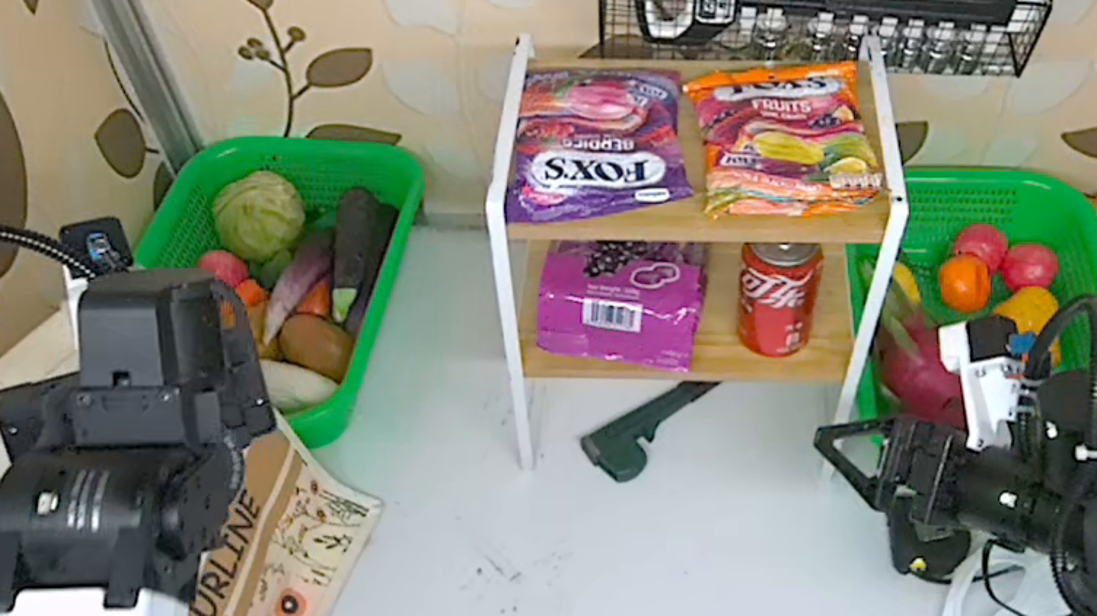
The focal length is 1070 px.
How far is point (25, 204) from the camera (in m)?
0.921
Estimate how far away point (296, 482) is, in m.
0.926
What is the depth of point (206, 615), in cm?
80.7
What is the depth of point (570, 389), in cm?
107.7
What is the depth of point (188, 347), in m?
0.507
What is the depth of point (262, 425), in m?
0.659
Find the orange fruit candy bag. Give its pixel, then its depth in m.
(774, 150), 0.770 m
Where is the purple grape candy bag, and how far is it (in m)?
(625, 302), 0.855 m
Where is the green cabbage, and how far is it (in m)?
(260, 216), 1.122 m
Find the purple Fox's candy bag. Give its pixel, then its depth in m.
(574, 152), 0.778 m
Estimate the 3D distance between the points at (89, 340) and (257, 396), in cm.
17.8
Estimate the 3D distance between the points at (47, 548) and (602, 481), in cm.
61.1
